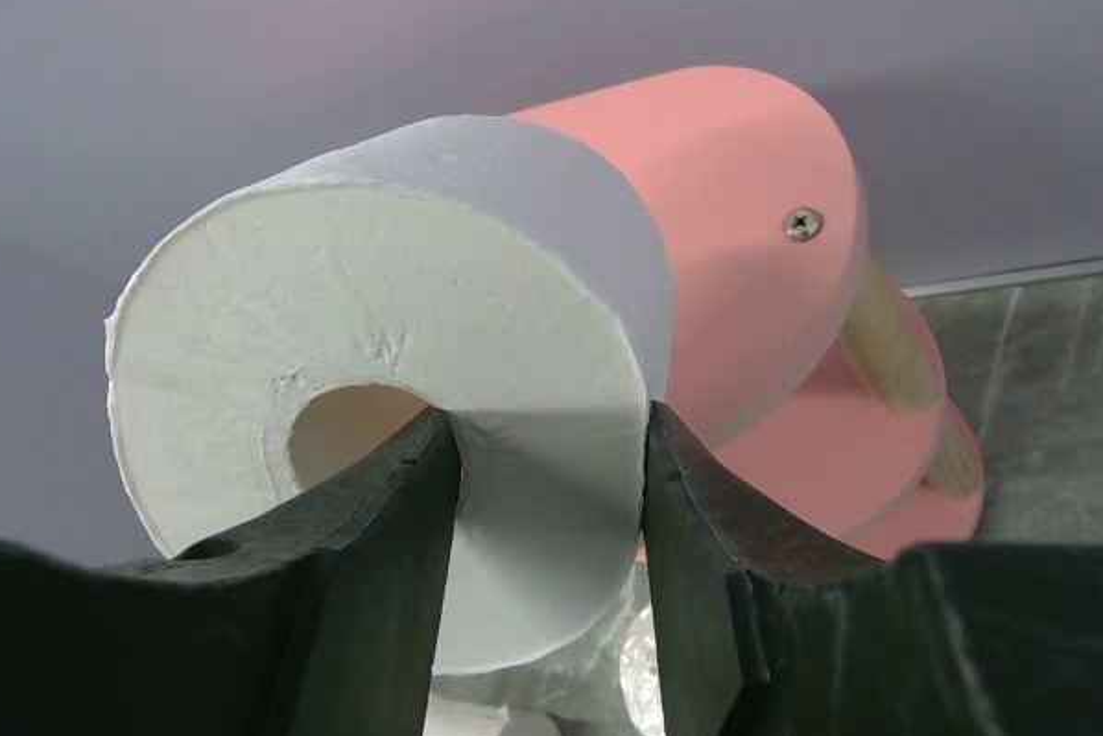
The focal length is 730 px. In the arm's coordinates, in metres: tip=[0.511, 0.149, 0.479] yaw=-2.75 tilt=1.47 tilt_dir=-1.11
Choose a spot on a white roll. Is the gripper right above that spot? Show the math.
White roll: at (463, 264)
Going straight down, the gripper lands at: (549, 420)
Gap right in the picture: about 0.012 m (measured in the arm's xy plane; from this camera angle, the point appears left of the landing spot)
Gap up in the picture: about 0.008 m
Picture right, in the arm's axes = (cos(yaw), sin(yaw)) = (cos(-2.75), sin(-2.75)) = (-0.924, -0.382)
Picture up, in the arm's axes = (-sin(yaw), cos(yaw)) = (0.382, -0.924)
Move = gap right * picture right + gap up * picture up = 0.012 * (-0.924, -0.382) + 0.008 * (0.382, -0.924) = (-0.008, -0.012) m
Target = tip + move = (0.511, 0.149) + (-0.008, -0.012) = (0.503, 0.137) m
Distance to move = sqrt((-0.008)^2 + (-0.012)^2) = 0.014 m
Lined up (within 0.02 m)? 0.014 < 0.02, so yes
